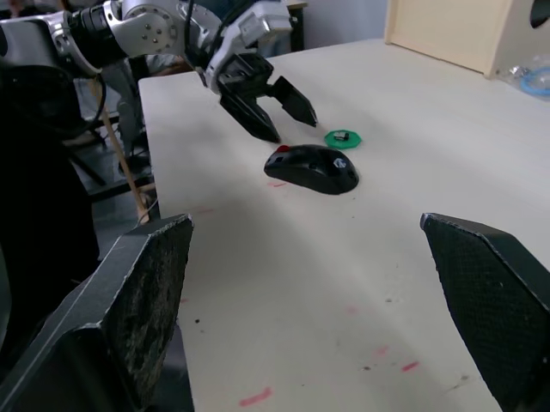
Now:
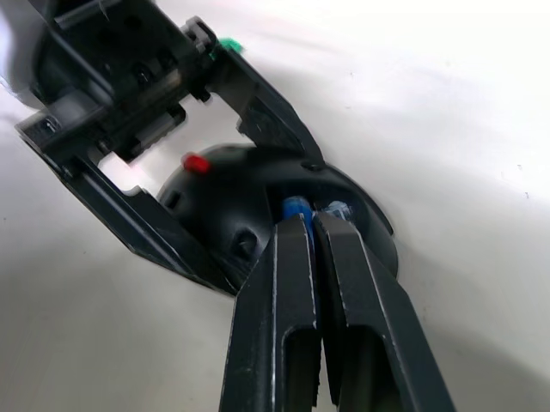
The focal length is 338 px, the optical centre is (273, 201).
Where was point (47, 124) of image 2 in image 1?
moved
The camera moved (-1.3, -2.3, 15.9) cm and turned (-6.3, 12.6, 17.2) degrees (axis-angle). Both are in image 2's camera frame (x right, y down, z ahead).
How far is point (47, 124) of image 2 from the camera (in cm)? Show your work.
Same point in image 1: it moved, so can't triangulate
Depth ≈ 10.7 cm
